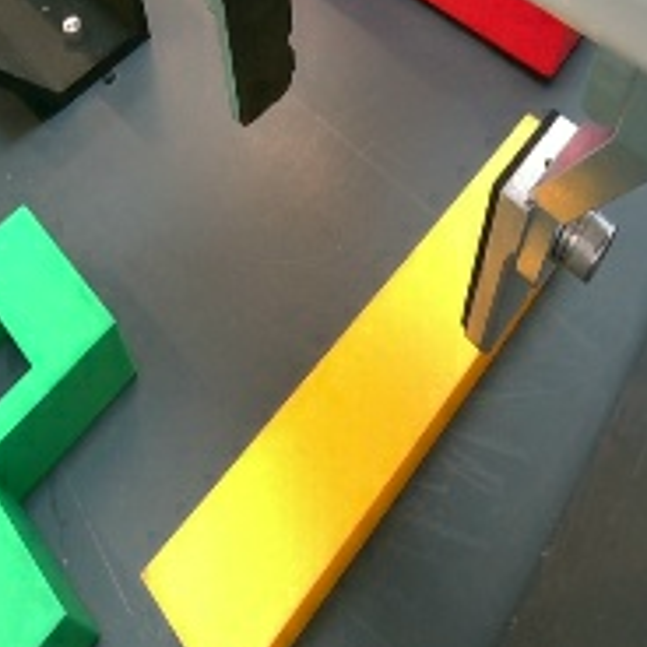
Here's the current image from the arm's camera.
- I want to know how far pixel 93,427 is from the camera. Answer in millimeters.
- Close to 214 mm.
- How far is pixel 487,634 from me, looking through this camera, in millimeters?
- 186 mm, roughly.
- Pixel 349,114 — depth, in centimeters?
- Roughly 28 cm.
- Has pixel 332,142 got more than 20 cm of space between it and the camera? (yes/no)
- Yes
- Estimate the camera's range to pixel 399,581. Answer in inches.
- I'd say 8 in.
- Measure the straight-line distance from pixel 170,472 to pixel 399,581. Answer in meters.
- Just about 0.09 m.
